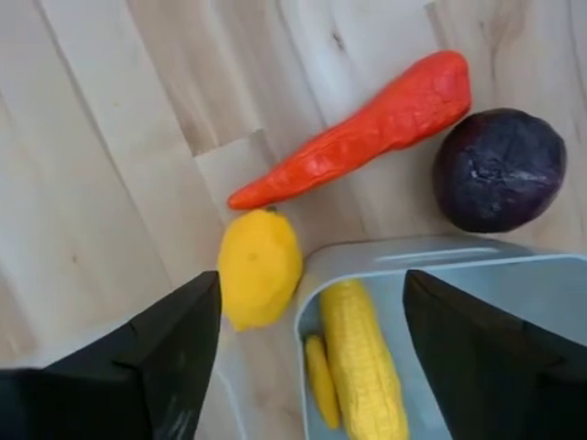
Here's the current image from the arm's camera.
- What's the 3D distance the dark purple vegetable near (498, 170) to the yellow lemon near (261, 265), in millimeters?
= 122
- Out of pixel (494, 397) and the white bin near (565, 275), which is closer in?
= pixel (494, 397)
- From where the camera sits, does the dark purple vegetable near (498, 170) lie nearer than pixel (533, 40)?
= Yes
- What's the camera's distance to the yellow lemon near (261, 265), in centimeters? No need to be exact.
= 20
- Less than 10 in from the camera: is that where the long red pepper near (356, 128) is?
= Yes
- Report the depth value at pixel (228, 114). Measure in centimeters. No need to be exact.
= 23
